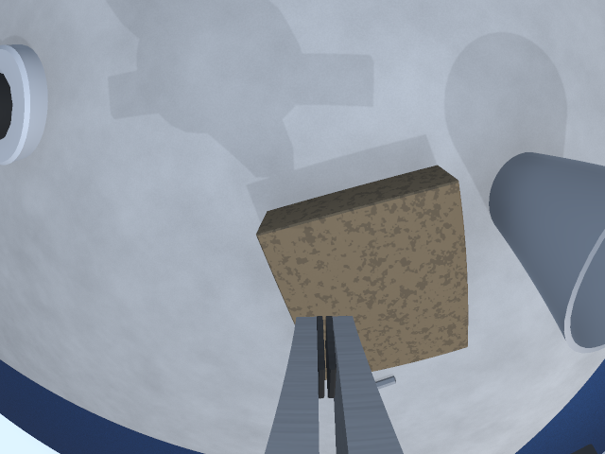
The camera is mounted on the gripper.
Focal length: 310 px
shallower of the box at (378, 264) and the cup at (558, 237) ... the cup
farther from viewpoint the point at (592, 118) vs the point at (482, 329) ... the point at (482, 329)
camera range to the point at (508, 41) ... 12.3 centimeters
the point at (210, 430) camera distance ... 28.6 centimeters
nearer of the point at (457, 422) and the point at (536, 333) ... the point at (536, 333)
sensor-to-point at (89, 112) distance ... 15.6 centimeters
